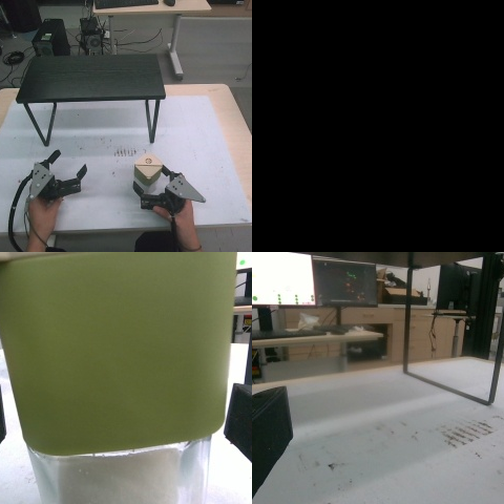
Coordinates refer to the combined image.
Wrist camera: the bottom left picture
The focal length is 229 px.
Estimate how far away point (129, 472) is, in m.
0.061
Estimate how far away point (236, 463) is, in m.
0.145
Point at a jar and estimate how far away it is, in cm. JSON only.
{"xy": [112, 346], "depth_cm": 4.9}
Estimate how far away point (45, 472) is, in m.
0.066
